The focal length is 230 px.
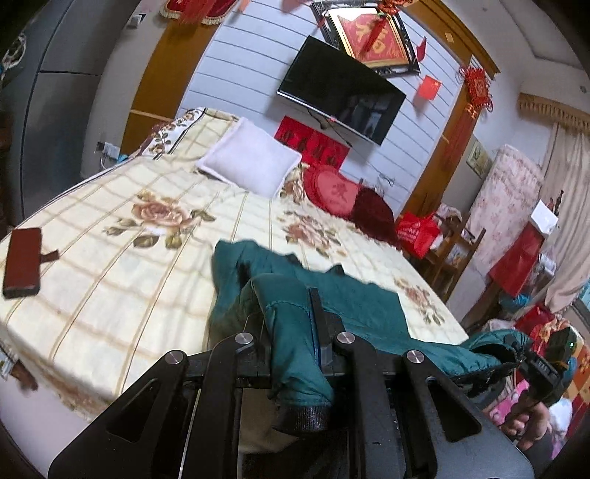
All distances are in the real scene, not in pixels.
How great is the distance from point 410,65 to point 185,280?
71.97 inches

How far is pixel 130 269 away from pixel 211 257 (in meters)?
0.18

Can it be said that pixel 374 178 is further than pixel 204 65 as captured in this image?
Yes

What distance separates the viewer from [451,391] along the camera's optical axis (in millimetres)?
47

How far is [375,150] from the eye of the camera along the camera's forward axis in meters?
1.42

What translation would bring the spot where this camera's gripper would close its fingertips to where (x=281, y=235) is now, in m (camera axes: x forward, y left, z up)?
(0.593, 0.033, 0.055)

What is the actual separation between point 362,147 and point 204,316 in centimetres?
145.0

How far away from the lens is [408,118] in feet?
4.31

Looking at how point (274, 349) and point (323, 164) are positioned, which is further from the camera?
point (323, 164)

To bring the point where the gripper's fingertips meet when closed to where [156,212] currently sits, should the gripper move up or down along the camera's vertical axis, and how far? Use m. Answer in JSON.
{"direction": "up", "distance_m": 0.108}

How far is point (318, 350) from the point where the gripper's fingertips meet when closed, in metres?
0.06

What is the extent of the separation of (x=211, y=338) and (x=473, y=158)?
2.43 metres

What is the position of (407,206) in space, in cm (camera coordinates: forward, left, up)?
(166.1, -93.6, 28.7)

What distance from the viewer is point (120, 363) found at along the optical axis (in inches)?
7.46

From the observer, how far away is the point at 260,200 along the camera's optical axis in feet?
3.00

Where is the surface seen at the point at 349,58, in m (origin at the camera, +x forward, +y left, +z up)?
(0.974, -0.334, 1.070)

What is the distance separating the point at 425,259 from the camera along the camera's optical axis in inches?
58.30

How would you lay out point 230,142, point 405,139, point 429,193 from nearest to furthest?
point 230,142
point 405,139
point 429,193

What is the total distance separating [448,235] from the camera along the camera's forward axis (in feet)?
4.64

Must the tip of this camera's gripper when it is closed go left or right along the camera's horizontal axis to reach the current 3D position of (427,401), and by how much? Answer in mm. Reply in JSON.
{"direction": "right", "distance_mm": 41}

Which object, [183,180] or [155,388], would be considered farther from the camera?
[183,180]

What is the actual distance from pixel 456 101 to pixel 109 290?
89.70 inches

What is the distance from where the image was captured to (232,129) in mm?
1004

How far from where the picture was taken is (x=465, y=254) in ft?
4.67

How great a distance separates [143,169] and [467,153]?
7.785ft

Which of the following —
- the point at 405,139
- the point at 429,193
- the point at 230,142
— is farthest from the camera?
the point at 429,193

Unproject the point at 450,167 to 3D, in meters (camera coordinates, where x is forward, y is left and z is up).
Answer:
(1.522, -1.360, 0.634)
